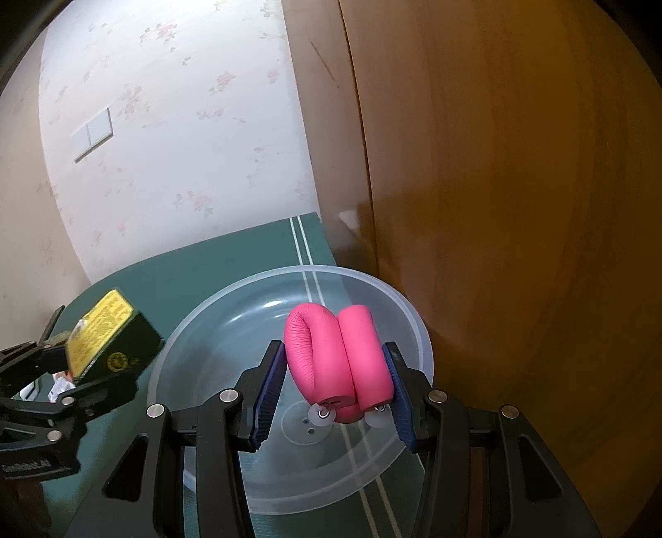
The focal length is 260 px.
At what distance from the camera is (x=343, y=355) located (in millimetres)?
102

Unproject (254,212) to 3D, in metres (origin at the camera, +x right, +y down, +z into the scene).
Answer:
(-0.203, -0.175, 0.633)

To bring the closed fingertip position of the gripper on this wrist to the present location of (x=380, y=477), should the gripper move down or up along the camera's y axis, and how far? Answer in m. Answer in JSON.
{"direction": "down", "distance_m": 0.094}

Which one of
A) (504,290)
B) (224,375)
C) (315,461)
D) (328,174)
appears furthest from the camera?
(328,174)

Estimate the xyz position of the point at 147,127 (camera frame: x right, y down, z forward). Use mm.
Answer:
(-465, -382, 431)

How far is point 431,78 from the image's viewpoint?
87 mm

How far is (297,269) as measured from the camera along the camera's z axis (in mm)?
276

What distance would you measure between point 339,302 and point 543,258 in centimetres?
20.9

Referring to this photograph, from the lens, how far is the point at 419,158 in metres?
0.130

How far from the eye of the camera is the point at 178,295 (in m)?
0.308

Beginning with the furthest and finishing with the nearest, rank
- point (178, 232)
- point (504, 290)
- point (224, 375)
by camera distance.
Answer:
point (178, 232), point (224, 375), point (504, 290)

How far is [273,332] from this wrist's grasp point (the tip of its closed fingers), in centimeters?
13.6

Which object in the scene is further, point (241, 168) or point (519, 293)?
point (241, 168)

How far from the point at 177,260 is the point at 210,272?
0.281 ft

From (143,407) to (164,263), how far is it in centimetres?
24.5

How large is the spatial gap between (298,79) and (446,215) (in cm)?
50.6

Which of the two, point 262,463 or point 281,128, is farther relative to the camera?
point 281,128

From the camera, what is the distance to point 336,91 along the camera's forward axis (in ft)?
0.734

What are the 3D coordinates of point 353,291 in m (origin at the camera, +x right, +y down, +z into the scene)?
(0.021, 0.013, 0.254)

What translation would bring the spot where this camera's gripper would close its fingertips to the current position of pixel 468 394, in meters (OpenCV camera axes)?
(0.092, 0.042, 0.015)

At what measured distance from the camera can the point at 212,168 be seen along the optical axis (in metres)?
0.544

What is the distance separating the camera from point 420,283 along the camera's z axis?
0.184 meters

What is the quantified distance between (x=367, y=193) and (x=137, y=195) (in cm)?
63.7

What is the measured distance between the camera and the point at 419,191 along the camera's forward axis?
0.144 m

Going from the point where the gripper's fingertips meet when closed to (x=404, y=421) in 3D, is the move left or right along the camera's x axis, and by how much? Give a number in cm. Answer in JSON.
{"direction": "right", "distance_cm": 2.3}

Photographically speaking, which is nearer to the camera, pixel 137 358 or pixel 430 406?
pixel 430 406
